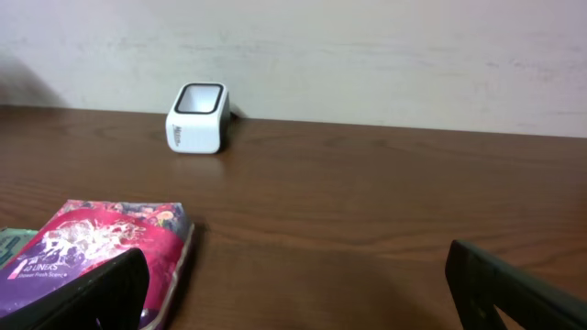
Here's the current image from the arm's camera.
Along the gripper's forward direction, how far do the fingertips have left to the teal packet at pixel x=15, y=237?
About 15.2 cm

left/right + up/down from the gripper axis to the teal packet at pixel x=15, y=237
Left by 26.3 cm; down by 11.0 cm

